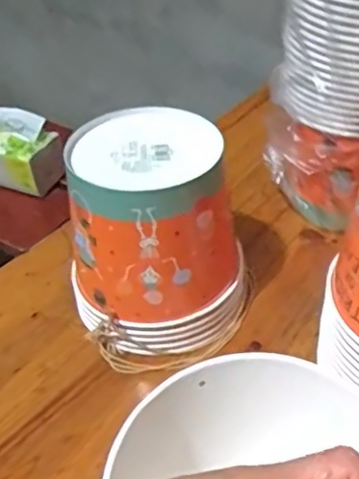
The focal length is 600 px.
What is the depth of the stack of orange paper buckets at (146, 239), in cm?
54.8
